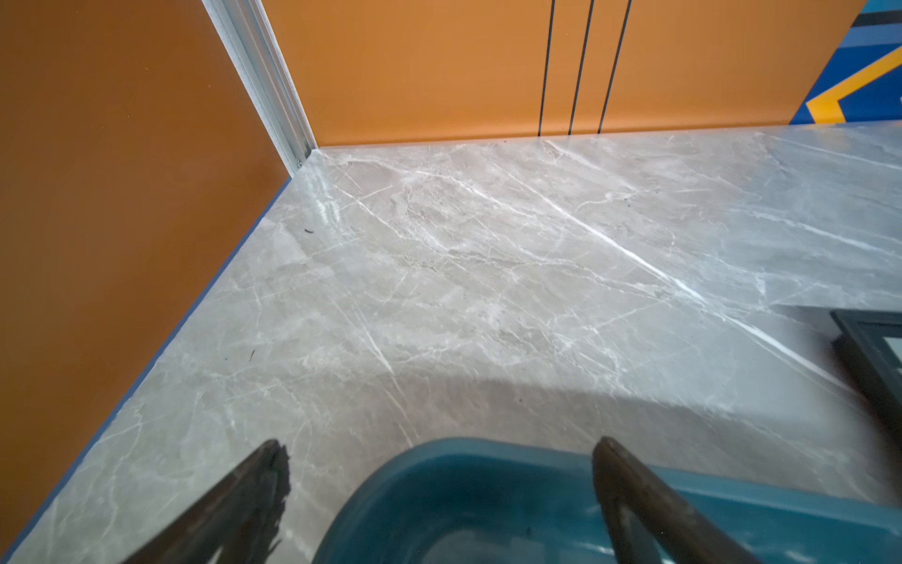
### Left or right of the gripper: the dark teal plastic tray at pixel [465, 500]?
right

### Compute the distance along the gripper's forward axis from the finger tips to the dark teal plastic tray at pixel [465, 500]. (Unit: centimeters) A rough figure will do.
2 cm

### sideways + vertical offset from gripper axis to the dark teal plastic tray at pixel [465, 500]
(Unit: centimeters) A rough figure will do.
right: 1 cm; down: 6 cm

